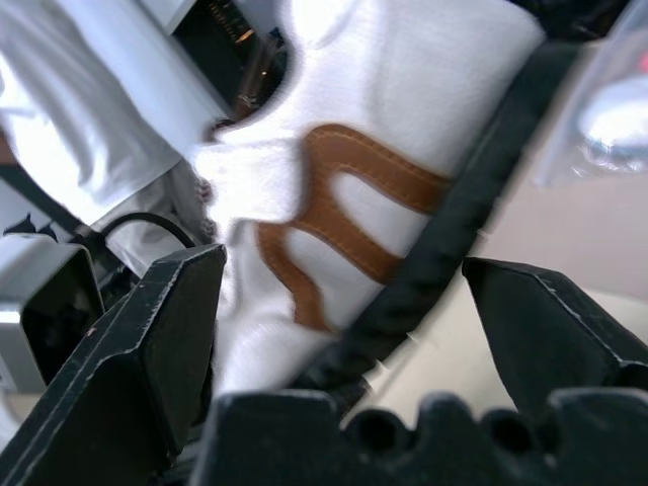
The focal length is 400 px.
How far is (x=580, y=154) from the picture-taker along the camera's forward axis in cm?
34.3

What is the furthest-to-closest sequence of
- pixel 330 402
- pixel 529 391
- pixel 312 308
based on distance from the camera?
1. pixel 312 308
2. pixel 529 391
3. pixel 330 402

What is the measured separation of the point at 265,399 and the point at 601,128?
381 millimetres

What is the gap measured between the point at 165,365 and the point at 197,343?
14mm

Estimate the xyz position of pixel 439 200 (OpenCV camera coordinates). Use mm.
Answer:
(30, -10, 98)

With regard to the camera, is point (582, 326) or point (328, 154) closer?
point (582, 326)

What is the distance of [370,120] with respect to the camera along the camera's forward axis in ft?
0.309

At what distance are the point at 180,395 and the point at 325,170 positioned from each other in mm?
60

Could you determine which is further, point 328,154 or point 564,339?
point 328,154

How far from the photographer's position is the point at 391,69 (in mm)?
91

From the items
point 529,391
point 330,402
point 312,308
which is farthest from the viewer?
point 312,308

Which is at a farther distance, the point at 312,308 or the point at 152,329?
the point at 312,308

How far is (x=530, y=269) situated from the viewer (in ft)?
0.269

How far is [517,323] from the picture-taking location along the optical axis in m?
0.083

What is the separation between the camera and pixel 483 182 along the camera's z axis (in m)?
0.092

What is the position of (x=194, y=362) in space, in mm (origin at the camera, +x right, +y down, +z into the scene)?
(-24, 23, 76)

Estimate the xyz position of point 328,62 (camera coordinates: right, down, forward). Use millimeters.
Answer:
(2, -44, 96)

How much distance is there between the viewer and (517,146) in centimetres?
8.9

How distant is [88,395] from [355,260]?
0.217ft

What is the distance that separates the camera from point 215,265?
0.092 m

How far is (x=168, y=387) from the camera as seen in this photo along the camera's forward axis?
65mm
